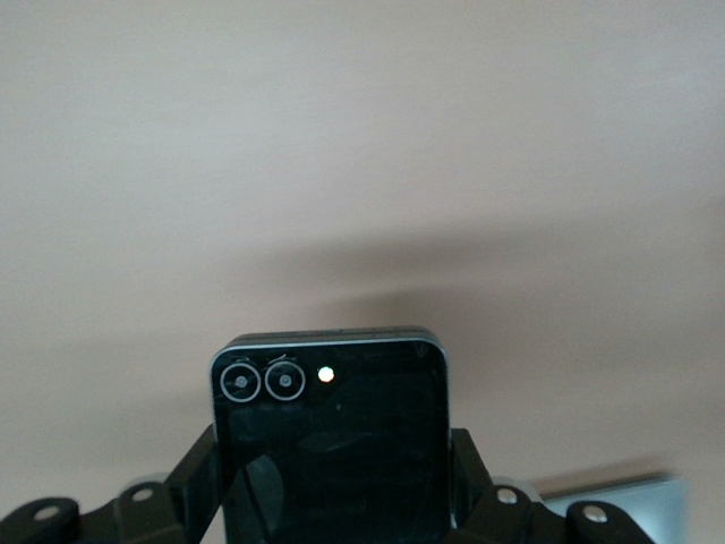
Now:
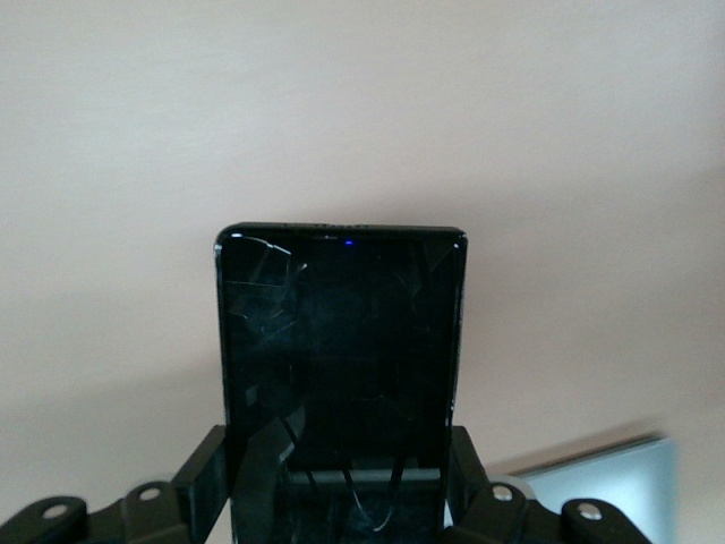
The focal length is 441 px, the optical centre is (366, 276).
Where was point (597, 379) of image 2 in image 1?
[603, 407]
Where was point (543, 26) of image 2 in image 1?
[555, 42]
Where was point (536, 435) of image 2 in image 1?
[535, 462]
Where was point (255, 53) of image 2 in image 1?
[266, 59]
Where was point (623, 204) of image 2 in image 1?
[635, 226]
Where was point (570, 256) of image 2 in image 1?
[577, 277]
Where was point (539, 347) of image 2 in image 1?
[542, 369]
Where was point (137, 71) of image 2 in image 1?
[152, 72]
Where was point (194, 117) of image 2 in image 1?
[203, 118]
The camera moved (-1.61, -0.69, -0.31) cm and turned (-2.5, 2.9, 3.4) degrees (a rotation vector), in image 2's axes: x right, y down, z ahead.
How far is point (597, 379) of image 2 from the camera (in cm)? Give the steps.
In image 1: (603, 407)
Lens distortion: small
With the camera's turn undone = (603, 407) rotated by (2.5, -2.9, -3.4) degrees = (579, 370)
Shift in x = 579 - 597 = -18 px
Pixels from centre = 579 - 366 = 213 px
Depth = (focal length * move right - pixels from centre * move ahead) / shift = (441 * (-1.61) - 213 * (-0.31)) / (-18) = (-710.01 - (-66.03)) / (-18) = -643.98 / (-18) = 35.8 cm
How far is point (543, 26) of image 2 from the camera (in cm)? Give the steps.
In image 1: (555, 42)
Lens distortion: small
With the camera's turn undone = (555, 42) rotated by (2.5, -2.9, -3.4) degrees = (519, 11)
Shift in x = 519 - 543 = -24 px
Pixels from centre = 519 - 366 = 153 px
Depth = (focal length * move right - pixels from centre * move ahead) / shift = (441 * (-1.61) - 153 * (-0.31)) / (-24) = (-710.01 - (-47.43)) / (-24) = -662.58 / (-24) = 27.6 cm
